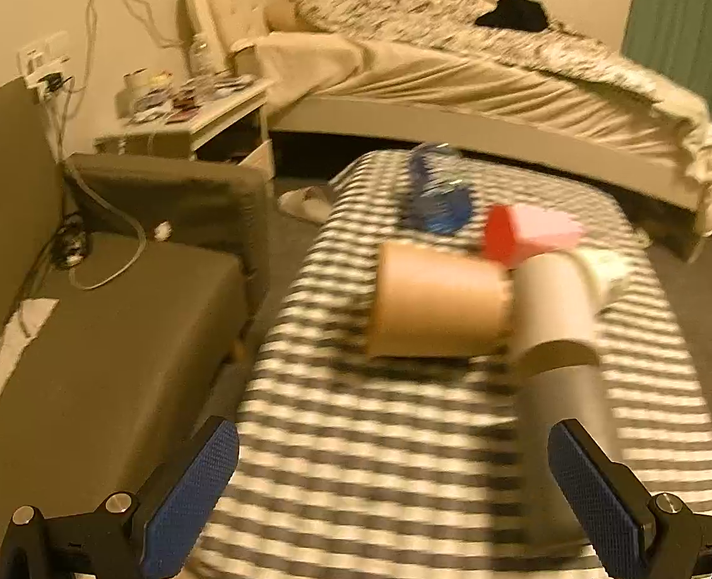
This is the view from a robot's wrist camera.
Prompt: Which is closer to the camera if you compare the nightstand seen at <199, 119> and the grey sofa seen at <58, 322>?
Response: the grey sofa

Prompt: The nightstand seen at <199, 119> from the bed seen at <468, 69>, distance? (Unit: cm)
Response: 82.6 cm

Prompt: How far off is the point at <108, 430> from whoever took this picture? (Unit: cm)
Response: 44.4 cm

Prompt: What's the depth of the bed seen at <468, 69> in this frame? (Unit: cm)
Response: 107.3 cm

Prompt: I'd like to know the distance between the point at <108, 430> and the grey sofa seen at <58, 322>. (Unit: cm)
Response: 28.8 cm

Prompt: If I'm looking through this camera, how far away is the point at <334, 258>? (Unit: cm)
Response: 37.5 cm

